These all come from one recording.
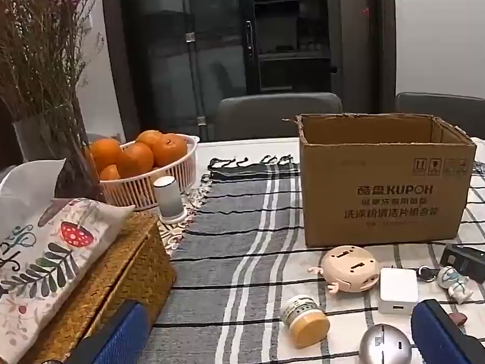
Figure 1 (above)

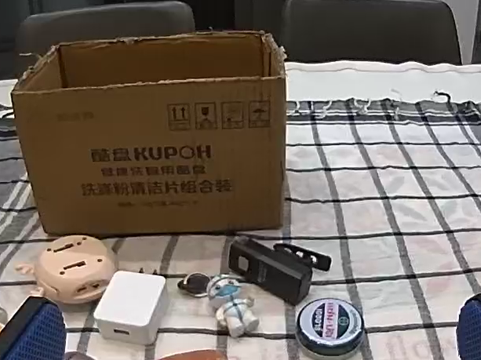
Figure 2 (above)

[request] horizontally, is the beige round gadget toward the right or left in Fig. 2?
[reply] Left
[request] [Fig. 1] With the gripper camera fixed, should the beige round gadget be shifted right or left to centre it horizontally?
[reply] Left
